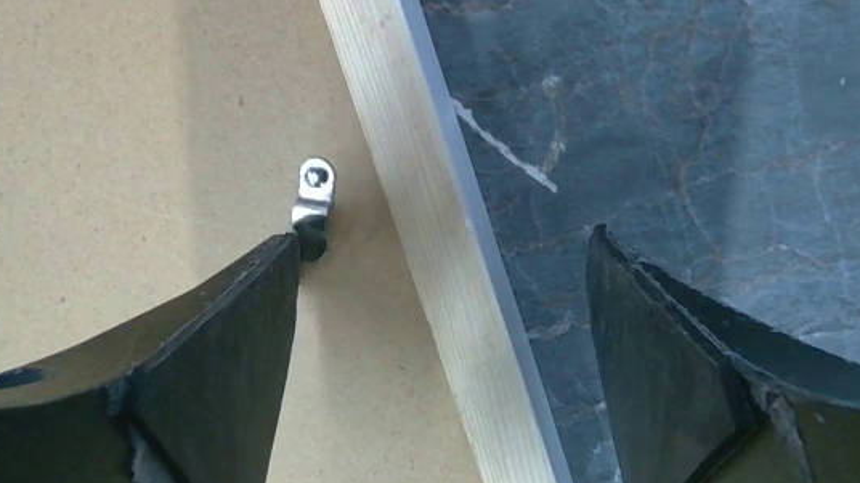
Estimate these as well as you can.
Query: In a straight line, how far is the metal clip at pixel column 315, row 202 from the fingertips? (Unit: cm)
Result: Close to 2.9 cm.
